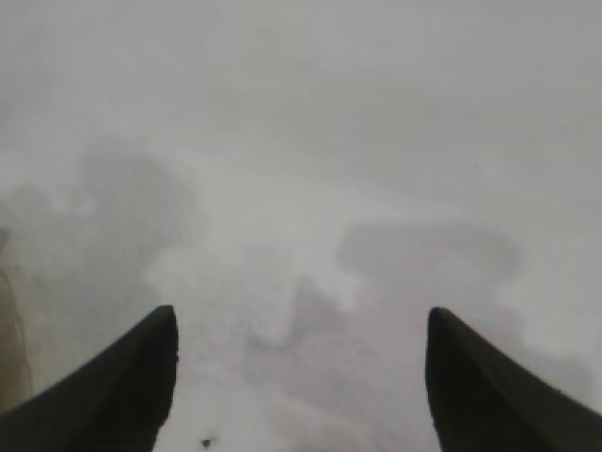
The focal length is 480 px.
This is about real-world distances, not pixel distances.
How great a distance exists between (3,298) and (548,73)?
1.202 feet

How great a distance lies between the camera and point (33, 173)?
342 millimetres

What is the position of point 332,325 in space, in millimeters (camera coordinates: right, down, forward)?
(16, 61, 270)

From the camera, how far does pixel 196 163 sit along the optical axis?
0.311m

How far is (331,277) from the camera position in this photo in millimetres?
275

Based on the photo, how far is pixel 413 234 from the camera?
268mm

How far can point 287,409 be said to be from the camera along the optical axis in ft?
0.879

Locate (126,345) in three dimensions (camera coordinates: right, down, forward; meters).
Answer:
(-0.036, 0.026, 0.098)

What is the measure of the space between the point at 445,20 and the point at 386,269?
0.151m

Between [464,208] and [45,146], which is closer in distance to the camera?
[464,208]

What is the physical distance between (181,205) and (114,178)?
5.4 cm

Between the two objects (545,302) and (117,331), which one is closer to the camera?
(545,302)

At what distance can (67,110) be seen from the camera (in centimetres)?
34.5

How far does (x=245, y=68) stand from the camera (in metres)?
0.315

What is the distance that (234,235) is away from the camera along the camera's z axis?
0.968 feet

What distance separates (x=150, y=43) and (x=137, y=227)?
0.129m

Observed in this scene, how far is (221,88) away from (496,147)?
0.569 feet

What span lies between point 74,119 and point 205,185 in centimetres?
11.6

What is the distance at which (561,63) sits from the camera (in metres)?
0.265

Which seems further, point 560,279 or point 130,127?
point 130,127

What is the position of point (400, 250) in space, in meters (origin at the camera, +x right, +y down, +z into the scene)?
(0.053, 0.019, 0.269)
